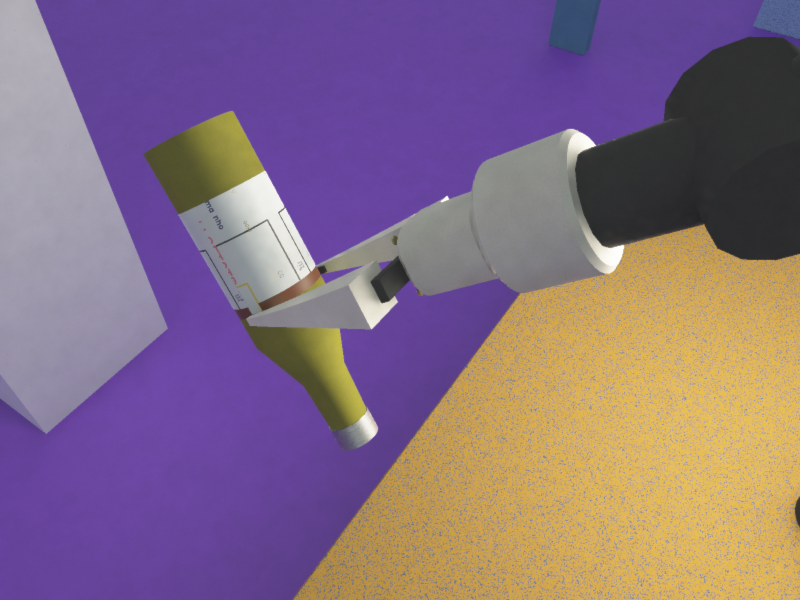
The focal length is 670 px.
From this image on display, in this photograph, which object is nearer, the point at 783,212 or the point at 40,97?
the point at 783,212

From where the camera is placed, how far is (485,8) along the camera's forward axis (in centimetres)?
279.3

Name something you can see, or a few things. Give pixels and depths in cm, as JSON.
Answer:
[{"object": "bottle", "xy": [258, 260], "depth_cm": 40.4}]

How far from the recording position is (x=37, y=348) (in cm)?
134.6

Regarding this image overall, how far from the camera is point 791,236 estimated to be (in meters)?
0.263

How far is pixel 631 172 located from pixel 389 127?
202.7 centimetres

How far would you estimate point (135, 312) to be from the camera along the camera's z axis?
154.1 centimetres

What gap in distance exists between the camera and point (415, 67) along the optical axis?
2484 millimetres

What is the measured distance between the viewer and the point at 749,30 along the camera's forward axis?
2.690 m

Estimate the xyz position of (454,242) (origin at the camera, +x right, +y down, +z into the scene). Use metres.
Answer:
(0.027, -0.028, 0.329)

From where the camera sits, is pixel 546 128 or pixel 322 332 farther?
pixel 546 128

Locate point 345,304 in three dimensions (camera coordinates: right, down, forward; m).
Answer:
(-0.027, 0.002, 0.336)

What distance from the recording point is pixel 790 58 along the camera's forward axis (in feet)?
0.855

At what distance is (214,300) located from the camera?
173.1cm

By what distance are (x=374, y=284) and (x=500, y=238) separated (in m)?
0.070

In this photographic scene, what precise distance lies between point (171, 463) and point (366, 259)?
3.805 ft

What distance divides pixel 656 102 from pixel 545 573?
2067mm

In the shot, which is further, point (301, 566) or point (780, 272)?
point (301, 566)
